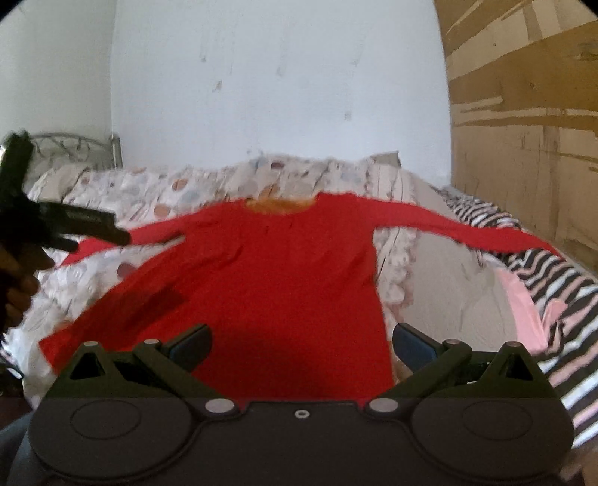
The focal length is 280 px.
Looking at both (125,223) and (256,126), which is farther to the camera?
(256,126)

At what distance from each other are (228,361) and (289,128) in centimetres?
154.9

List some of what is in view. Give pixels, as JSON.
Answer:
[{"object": "striped blanket", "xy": [561, 283]}]

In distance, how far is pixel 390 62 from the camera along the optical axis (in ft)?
4.093

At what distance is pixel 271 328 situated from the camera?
0.743 ft

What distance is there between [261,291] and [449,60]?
163.2 centimetres

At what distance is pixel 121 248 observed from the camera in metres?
0.508

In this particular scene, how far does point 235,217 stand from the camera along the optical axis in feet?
1.776

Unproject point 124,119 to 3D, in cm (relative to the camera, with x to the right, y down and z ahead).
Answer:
(-134.7, -104.6, 159.6)

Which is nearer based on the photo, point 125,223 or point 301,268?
point 301,268

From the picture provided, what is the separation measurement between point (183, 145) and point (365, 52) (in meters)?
1.284

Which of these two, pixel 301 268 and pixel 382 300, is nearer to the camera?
pixel 382 300

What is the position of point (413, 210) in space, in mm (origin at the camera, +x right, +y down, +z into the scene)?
(226, -98, 539)

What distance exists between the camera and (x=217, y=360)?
0.199 meters

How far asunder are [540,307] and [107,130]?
2.455 meters

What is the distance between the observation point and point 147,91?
58.89 inches

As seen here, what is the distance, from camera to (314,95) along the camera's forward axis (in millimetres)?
1406

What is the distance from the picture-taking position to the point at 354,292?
25.0 cm
